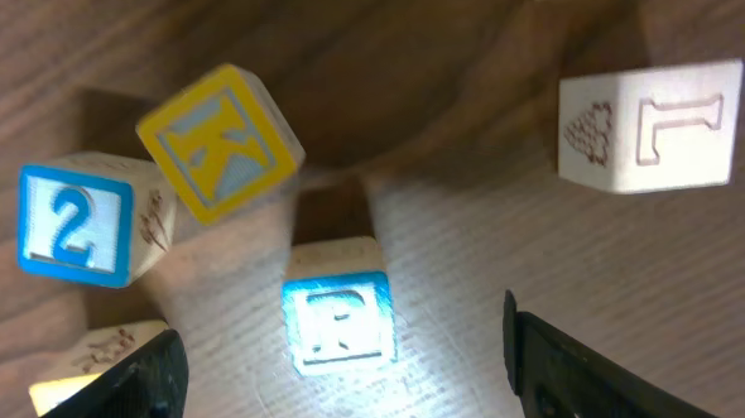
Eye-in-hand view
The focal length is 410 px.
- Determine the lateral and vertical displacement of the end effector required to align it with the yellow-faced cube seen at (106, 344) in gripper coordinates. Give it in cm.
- The in-plane displacement from the gripper axis to the yellow-faced cube seen at (106, 344) amounts to 7.6 cm left and 2.6 cm down.
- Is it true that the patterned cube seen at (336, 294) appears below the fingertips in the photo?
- No.
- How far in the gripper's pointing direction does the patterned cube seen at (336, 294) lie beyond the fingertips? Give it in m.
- Projected onto the approach axis, the distance from the fingertips to the patterned cube seen at (336, 294) comes to 0.020 m.
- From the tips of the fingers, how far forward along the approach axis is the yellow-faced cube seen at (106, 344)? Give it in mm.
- Counting only the direction the gripper points, the yellow-faced cube seen at (106, 344) is ahead of the jaw tips by 32 mm.
